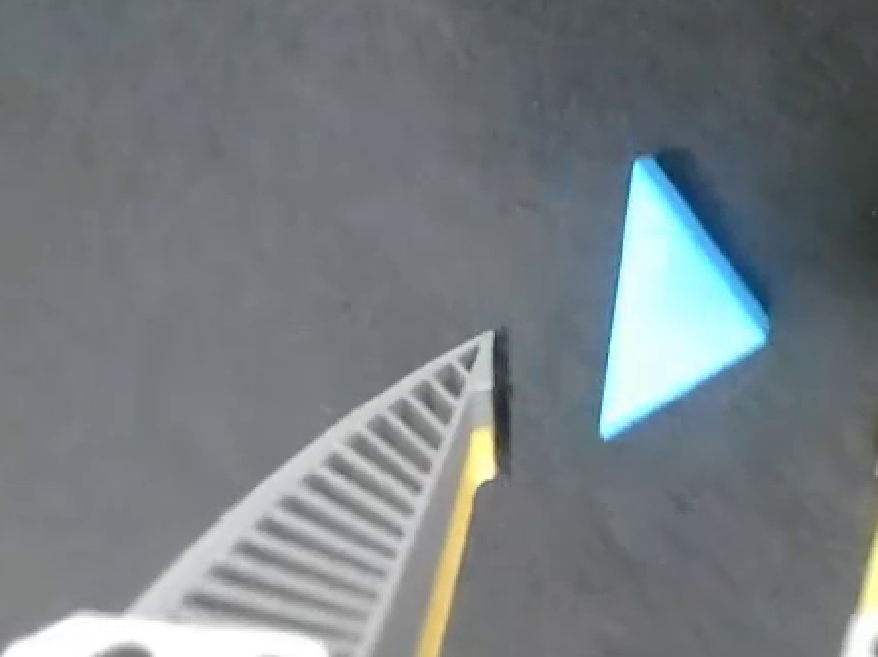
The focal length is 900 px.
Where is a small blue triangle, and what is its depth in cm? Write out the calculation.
Position in the image: (671, 292)
Edges: (617, 296), (768, 315)
Size in the image = sqrt((768 - 617)^2 + (315 - 296)^2) = 152 px
Physical size ≈ 2.4 cm
Depth = focal length * physical size / size in the image = 900 * 2.4 / 152 = 14.2 cm
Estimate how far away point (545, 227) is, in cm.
14.8
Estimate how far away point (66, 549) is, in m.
0.210
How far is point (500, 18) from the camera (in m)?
0.146
